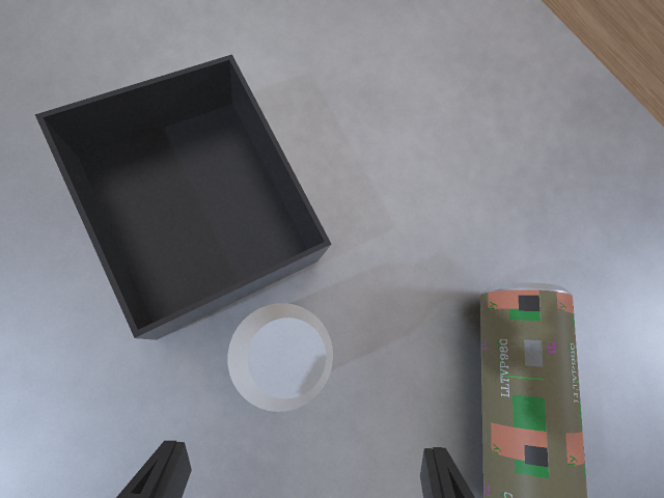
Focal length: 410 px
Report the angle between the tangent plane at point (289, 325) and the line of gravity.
90°

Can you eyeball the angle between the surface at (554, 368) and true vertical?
85°

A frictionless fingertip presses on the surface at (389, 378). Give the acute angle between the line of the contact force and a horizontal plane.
90°

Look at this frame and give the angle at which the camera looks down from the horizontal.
73°

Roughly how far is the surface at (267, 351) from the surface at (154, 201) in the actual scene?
14.6 centimeters

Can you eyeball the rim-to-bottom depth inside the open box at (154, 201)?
4.5 centimeters

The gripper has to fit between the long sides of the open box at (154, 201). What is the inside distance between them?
10.1 centimeters

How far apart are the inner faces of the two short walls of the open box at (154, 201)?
11.9 centimeters

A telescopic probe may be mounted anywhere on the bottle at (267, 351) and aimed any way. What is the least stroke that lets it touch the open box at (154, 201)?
1.5 centimeters

